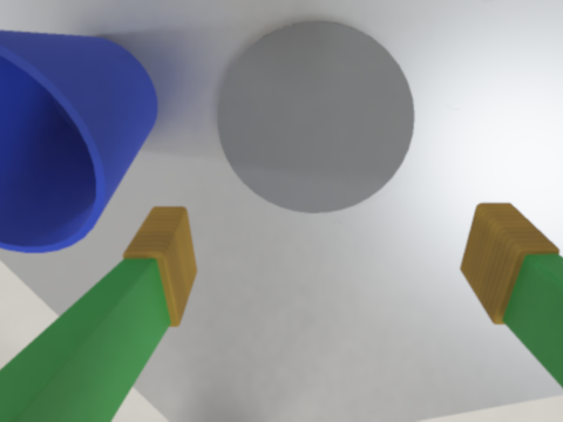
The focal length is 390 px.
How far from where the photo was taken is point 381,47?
16.6 cm

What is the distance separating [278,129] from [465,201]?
0.11 meters

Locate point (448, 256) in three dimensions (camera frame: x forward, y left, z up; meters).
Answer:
(0.223, -0.097, -0.026)

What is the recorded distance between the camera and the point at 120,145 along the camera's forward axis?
0.464 feet

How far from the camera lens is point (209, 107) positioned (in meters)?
0.19

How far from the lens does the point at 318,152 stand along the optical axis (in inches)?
7.64

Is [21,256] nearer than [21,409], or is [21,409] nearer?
[21,409]

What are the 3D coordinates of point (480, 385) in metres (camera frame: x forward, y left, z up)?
(0.278, -0.144, -0.126)

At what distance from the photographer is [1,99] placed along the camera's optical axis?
0.17 meters

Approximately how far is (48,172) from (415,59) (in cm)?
17.4

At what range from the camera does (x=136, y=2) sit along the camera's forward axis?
0.17m

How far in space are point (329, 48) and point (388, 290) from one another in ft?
0.48

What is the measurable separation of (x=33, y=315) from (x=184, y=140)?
19.7 centimetres

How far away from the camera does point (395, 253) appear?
0.23m

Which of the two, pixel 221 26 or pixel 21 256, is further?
pixel 21 256

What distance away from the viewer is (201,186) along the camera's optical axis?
21.6cm

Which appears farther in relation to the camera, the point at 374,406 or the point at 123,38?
the point at 374,406

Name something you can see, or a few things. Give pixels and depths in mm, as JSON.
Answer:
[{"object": "coaster", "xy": [316, 116], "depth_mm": 185}, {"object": "cup", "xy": [19, 135], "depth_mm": 177}]
